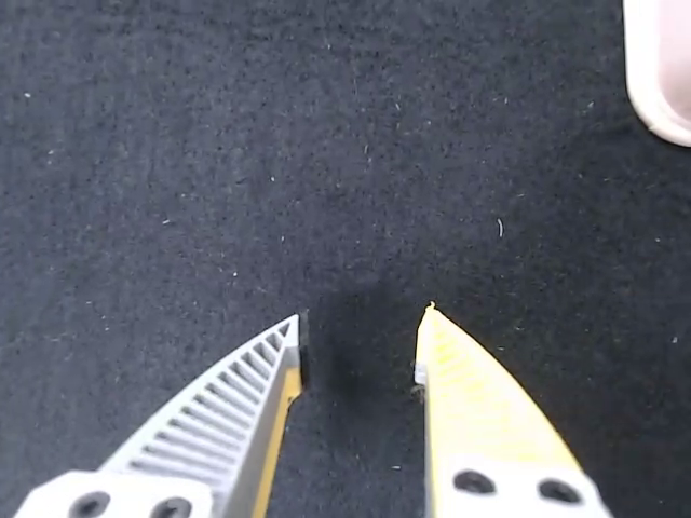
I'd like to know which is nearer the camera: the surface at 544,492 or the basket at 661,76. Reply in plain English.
The surface at 544,492, I think.
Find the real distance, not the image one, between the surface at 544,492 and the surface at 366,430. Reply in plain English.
Roughly 7.2 centimetres in a straight line.
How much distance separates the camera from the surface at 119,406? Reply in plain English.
Roughly 14.6 centimetres.
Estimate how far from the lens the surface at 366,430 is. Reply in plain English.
Its depth is about 14.2 centimetres.
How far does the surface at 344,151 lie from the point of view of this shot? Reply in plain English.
The surface at 344,151 sits about 14.7 centimetres away.
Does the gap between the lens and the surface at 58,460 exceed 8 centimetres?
Yes.
